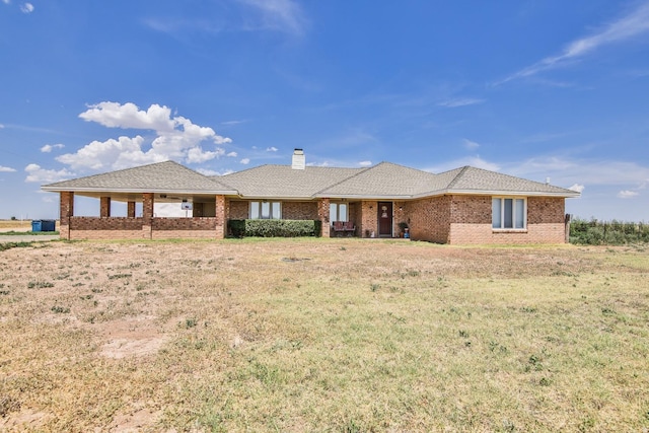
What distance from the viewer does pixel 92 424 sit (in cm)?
256

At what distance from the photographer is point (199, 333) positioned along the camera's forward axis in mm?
4496

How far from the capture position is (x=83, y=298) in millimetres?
6340

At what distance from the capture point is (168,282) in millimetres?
7852

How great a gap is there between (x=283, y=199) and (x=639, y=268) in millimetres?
18894

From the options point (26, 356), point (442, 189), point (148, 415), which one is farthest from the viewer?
point (442, 189)

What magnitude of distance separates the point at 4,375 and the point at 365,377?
343 centimetres

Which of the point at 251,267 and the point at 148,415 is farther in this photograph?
the point at 251,267

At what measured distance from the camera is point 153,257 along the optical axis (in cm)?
1249

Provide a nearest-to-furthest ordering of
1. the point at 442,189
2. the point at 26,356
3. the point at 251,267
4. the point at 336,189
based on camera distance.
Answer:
the point at 26,356 → the point at 251,267 → the point at 442,189 → the point at 336,189

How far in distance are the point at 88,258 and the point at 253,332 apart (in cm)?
1044

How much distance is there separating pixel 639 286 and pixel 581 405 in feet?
22.3

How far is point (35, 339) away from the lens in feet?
14.0

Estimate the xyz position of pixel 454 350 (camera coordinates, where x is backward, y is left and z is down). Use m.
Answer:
(-3.95, -1.47, 1.51)

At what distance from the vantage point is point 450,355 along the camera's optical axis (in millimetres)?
3807

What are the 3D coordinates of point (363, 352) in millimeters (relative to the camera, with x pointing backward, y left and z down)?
(-3881, -433, 1508)

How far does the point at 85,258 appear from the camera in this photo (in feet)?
39.6

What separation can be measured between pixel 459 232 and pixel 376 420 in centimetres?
1725

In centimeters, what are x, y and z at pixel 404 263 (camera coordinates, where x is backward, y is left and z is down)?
(-1112, -253, 148)

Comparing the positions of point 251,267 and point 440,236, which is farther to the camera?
point 440,236

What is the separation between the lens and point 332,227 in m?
24.0

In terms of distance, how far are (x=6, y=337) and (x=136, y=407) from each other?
289cm

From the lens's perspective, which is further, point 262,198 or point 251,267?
point 262,198
